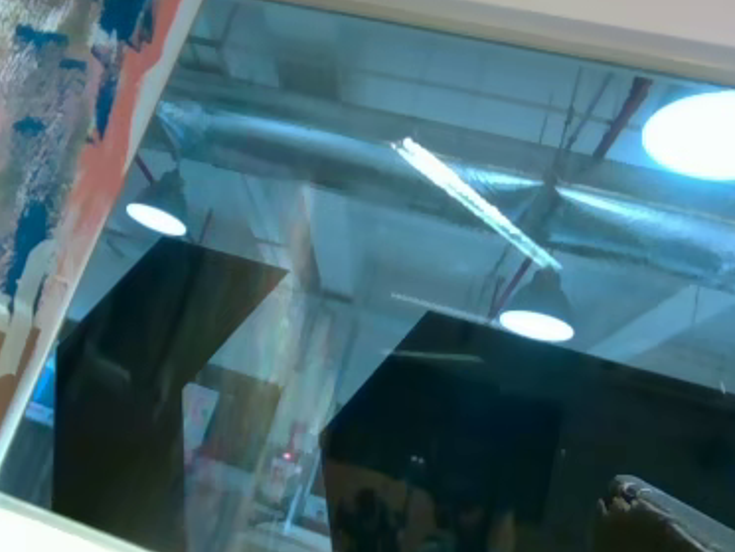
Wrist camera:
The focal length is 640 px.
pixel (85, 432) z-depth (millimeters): 866
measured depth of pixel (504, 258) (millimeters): 968
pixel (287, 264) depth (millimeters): 952
